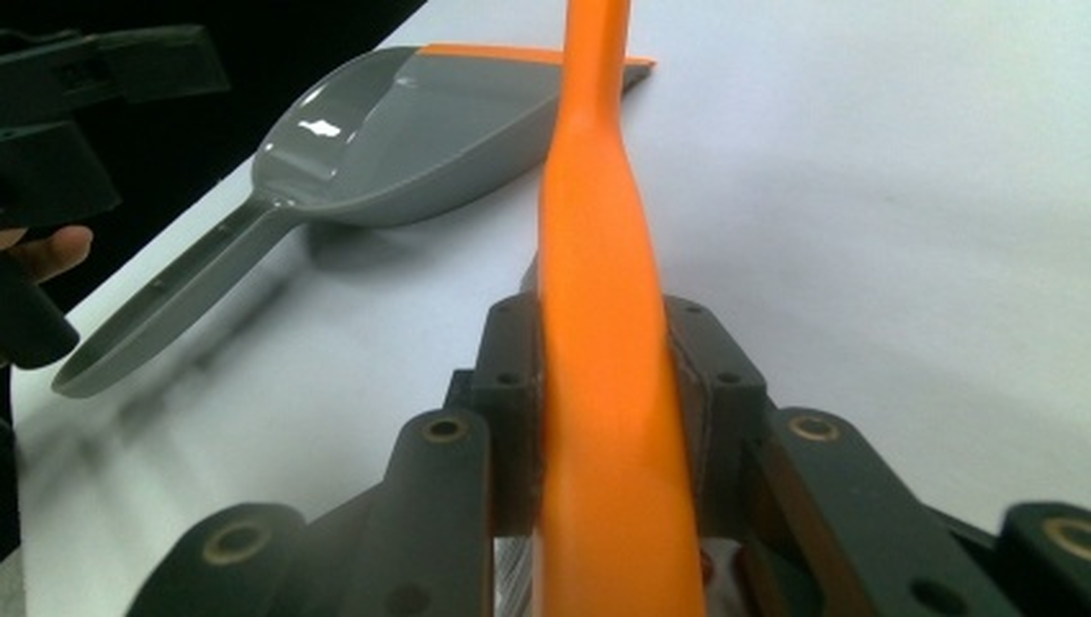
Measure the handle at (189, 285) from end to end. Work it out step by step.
Actual size: about 10.3 cm
Endpoints: (67, 395), (276, 209)
Apparent size = sqrt((276 - 67)^2 + (395 - 209)^2) = 280 px
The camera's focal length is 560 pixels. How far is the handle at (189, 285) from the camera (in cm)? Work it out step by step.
Depth = focal length * actual size / apparent size = 560 * 10.3 / 280 = 20.6 cm
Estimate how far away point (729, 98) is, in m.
0.21
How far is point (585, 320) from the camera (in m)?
0.09
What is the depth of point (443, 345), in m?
0.19
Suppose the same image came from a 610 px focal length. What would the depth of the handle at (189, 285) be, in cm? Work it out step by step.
Depth = focal length * actual size / apparent size = 610 * 10.3 / 280 = 22.4 cm
